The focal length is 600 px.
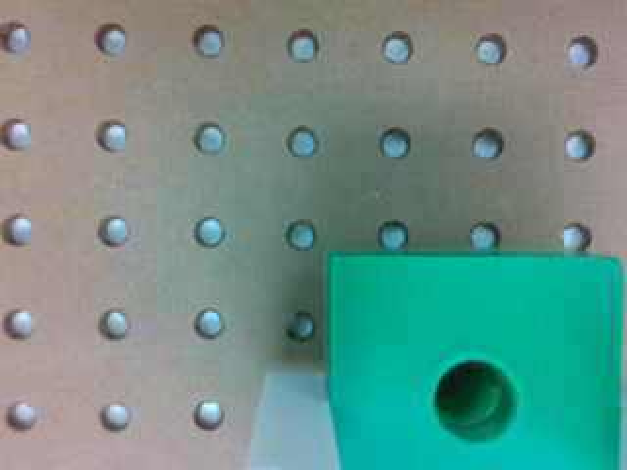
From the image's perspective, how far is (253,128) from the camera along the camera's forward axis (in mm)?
162

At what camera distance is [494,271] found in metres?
0.114

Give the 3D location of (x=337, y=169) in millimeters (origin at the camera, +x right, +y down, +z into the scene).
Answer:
(6, -18, 164)

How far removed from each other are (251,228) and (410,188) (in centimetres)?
4.5

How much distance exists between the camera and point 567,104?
16.5 cm

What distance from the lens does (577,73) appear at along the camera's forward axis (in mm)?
165

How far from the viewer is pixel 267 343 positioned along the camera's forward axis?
16.6 cm

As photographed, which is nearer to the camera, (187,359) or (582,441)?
(582,441)

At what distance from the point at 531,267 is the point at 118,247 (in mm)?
106

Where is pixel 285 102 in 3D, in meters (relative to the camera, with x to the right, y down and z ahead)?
(-0.008, -0.035, 0.162)

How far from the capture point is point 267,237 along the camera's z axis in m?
0.164

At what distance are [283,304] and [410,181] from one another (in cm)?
4.9

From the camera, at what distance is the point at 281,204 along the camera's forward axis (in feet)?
0.536

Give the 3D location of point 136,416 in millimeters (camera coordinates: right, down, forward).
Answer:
(-49, 50, 165)

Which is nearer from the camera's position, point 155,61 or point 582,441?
point 582,441

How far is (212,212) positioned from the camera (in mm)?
163

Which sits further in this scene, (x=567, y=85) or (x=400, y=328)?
(x=567, y=85)

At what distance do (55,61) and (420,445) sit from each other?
130 millimetres

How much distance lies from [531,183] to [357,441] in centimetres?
9.0

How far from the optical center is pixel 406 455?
0.115m
